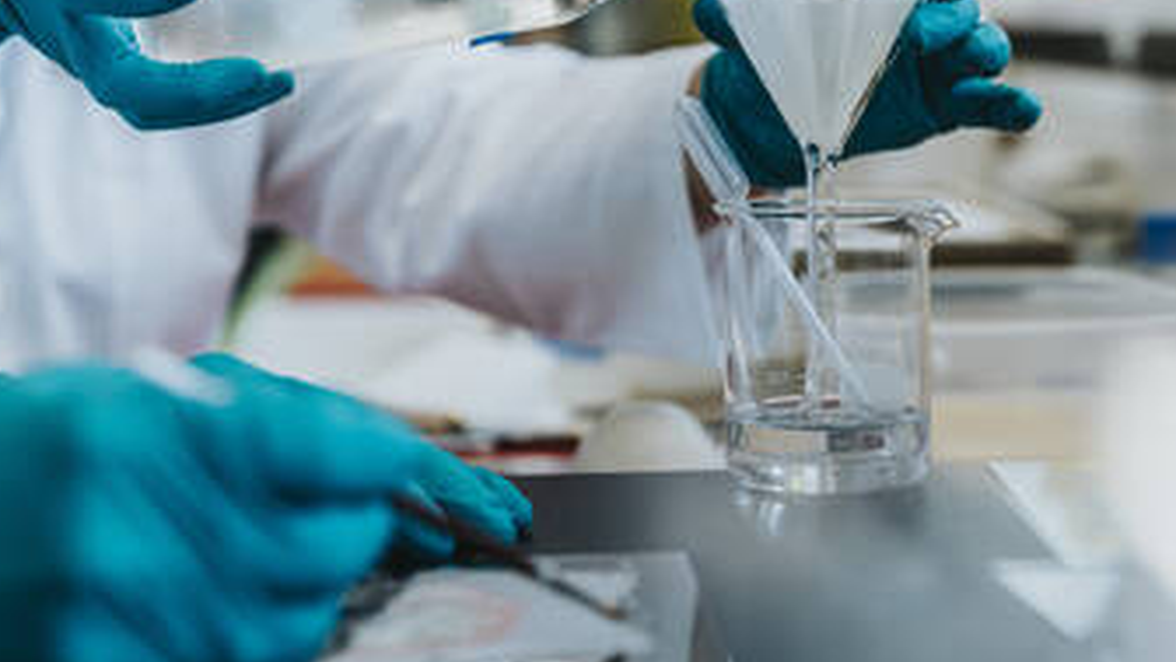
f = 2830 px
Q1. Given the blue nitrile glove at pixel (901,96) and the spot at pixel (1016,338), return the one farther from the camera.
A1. the spot at pixel (1016,338)

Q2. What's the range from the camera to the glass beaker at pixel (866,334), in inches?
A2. 34.6 in

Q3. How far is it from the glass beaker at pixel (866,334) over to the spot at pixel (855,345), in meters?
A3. 0.005 m

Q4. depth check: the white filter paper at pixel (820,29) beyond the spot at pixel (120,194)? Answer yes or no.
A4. no

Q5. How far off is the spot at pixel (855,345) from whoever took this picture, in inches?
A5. 34.6 in

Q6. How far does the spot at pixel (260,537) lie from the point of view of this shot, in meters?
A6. 0.655 m

